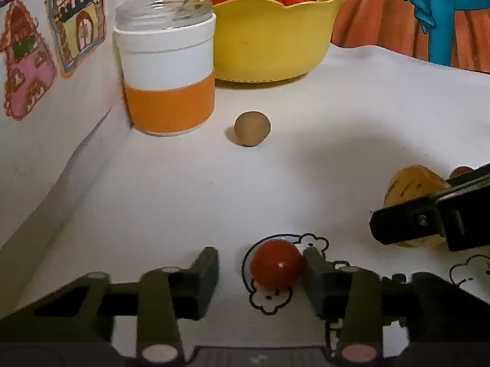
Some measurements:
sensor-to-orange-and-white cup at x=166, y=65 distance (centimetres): 23.8
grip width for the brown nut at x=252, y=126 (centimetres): 2.8
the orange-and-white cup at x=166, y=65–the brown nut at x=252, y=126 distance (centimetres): 8.1
